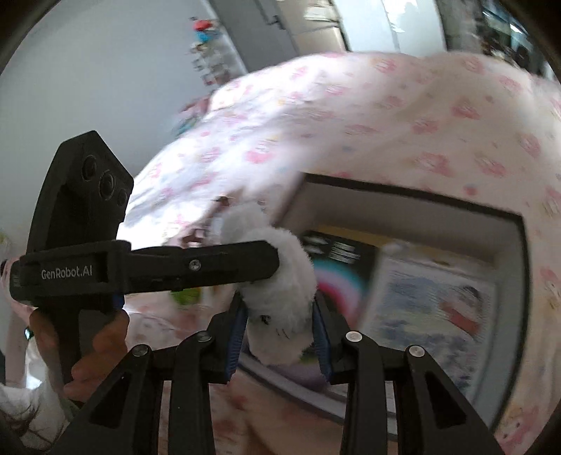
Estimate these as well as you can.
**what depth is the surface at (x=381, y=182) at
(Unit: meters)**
~0.330 meters

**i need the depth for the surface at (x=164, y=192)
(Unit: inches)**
~23.3 inches

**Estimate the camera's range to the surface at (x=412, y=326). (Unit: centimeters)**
~18.6 centimeters

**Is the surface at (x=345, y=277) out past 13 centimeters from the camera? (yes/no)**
yes

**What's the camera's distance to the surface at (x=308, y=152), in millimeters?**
~419 millimeters

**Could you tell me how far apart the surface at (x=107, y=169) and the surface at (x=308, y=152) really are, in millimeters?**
~387 millimeters

